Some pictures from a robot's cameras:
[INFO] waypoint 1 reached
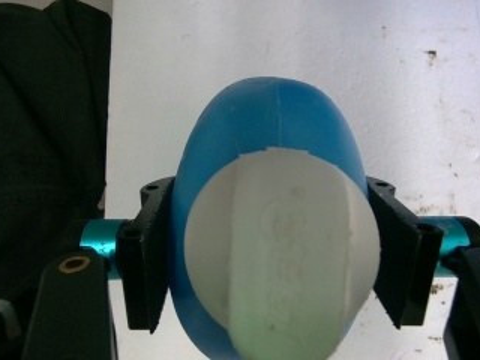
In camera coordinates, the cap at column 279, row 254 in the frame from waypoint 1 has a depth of 6 centimeters.
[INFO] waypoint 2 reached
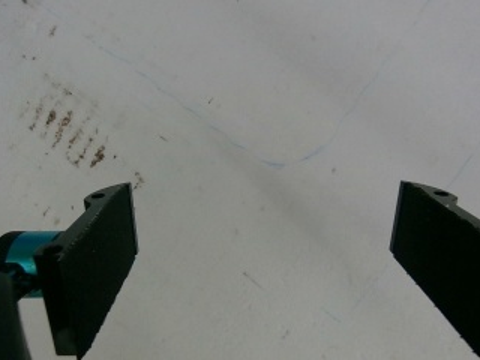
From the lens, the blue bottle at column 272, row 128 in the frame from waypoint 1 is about 8 centimeters away.
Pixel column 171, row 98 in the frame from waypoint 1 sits 26 centimeters from the camera.
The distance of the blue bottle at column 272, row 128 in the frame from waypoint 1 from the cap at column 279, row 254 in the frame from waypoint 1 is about 4 centimeters.
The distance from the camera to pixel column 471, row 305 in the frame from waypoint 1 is 6 centimeters.
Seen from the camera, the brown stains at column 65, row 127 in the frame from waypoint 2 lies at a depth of 22 centimeters.
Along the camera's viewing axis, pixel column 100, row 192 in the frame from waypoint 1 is 31 centimeters out.
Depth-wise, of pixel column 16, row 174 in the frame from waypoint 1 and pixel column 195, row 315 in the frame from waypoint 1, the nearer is pixel column 195, row 315 in the frame from waypoint 1.
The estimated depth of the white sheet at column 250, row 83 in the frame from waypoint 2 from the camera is 21 centimeters.
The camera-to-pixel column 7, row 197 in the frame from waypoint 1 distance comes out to 25 centimeters.
